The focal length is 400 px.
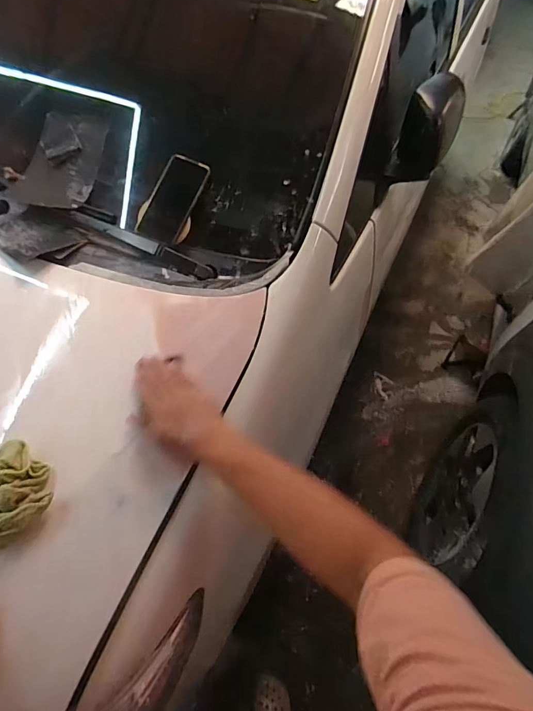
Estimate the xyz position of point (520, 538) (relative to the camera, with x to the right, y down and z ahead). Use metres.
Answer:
(0.578, 0.418, 0.919)

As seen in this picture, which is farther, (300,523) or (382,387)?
(382,387)

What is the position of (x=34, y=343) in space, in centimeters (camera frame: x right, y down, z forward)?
(-38.9, -2.0, 66.4)

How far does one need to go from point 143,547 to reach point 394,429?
166.0cm

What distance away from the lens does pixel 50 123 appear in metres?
0.812

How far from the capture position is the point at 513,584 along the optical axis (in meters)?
0.914

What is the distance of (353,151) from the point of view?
0.767 m

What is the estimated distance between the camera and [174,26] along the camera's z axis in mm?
2040

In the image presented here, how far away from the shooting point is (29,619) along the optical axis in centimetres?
51.1

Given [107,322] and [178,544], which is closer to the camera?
[178,544]

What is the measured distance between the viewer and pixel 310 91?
77.6 centimetres

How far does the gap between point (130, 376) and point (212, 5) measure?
229.2cm

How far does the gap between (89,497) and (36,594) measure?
0.428 feet

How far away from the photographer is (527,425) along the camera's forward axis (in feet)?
3.207

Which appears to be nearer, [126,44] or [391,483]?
[391,483]

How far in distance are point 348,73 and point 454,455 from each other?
4.273 feet

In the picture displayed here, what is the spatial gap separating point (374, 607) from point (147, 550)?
329mm

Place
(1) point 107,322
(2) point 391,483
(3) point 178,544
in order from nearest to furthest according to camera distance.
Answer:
(3) point 178,544
(1) point 107,322
(2) point 391,483

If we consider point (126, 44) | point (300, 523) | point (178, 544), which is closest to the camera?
point (300, 523)

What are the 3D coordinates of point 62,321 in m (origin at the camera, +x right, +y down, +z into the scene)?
(-0.336, -0.057, 0.652)

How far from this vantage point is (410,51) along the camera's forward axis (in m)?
1.859

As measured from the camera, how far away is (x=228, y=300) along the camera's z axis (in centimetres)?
67.8

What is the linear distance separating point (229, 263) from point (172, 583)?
52.9cm
